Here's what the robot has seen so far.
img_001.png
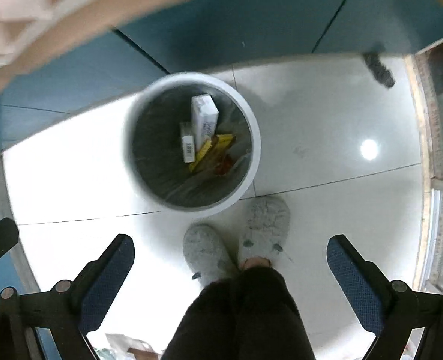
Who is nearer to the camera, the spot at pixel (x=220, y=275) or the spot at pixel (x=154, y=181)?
spot at pixel (x=154, y=181)
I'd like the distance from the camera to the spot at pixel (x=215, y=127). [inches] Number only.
16.2
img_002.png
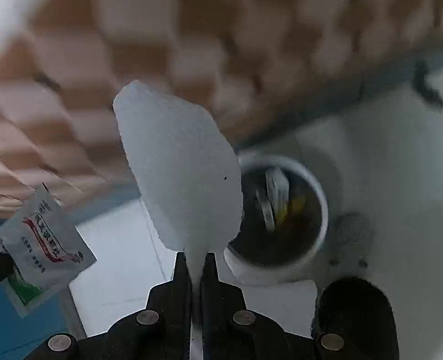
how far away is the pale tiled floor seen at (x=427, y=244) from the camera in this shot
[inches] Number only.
25.5
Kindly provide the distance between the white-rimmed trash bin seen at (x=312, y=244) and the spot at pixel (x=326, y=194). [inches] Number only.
9.8
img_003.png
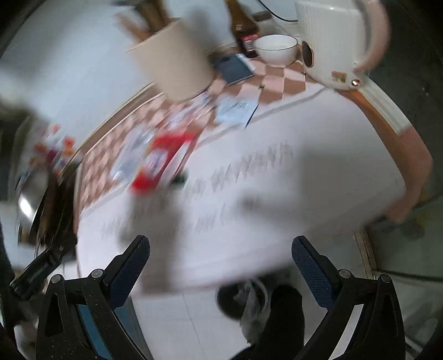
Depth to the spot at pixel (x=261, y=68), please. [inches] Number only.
13.9
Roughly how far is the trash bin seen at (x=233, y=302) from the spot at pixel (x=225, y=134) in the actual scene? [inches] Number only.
32.9
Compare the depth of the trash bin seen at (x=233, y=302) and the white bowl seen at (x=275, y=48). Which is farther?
trash bin
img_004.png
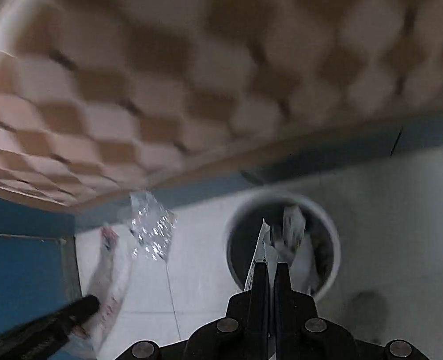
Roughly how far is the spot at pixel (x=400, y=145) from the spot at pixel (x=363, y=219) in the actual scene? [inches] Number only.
9.4
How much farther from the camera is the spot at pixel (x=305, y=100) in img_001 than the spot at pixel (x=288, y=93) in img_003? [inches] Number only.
10.0
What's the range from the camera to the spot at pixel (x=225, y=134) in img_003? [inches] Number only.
12.6
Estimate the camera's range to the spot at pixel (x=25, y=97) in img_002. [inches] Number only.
6.8
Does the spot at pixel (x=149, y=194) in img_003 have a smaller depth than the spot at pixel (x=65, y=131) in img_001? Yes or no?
Yes
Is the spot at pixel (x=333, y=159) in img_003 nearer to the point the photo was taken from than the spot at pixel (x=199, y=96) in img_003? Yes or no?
Yes
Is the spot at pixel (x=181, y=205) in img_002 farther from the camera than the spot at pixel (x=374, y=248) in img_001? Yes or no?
No
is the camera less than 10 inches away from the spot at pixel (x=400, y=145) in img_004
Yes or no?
No
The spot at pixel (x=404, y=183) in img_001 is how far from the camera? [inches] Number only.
22.0
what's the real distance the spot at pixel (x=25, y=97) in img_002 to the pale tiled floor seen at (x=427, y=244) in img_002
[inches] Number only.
36.3
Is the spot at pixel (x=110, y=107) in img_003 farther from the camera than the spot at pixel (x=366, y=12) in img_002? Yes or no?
Yes
